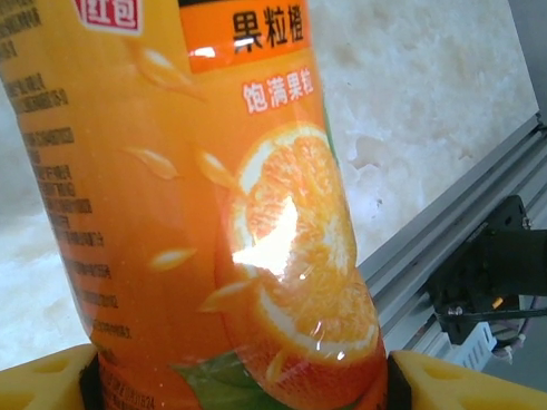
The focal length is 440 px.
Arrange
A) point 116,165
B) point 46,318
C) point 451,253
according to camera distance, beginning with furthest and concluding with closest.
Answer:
point 451,253 → point 46,318 → point 116,165

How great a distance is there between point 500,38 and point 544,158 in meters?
0.166

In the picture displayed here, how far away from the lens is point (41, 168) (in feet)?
0.210

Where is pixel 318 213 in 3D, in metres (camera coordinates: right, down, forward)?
(0.007, 0.001, 0.068)

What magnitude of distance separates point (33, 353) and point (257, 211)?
0.188m

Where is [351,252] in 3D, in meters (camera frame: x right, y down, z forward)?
(0.013, 0.008, 0.076)

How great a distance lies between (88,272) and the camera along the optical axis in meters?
0.065

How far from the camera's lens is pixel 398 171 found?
38.7 centimetres

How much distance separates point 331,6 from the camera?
35.3 centimetres

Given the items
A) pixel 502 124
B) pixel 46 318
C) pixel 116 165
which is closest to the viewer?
pixel 116 165

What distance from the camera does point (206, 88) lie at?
0.185 ft

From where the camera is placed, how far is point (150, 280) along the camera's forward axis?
0.201ft

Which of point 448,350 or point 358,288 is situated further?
point 448,350

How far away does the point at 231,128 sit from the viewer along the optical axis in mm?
58

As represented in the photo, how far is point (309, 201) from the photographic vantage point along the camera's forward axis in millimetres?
67

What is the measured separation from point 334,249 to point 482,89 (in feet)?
1.638

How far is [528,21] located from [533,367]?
0.451m

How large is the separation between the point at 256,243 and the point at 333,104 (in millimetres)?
297

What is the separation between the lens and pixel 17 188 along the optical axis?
200 millimetres

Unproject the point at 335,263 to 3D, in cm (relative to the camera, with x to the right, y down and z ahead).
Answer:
(1.0, 0.9, 7.1)

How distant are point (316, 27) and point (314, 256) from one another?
308 millimetres

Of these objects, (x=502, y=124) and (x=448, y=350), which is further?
(x=502, y=124)

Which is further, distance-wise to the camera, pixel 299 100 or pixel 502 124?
pixel 502 124
